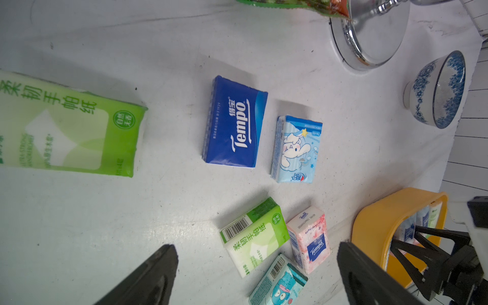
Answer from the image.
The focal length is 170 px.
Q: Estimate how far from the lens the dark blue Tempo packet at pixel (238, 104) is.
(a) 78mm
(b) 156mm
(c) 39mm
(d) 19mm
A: b
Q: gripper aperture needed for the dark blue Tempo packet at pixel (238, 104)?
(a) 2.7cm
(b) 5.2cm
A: b
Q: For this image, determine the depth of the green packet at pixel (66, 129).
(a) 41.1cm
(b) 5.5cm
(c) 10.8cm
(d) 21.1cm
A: c
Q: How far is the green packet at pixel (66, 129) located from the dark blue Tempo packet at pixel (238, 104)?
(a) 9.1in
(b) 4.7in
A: b
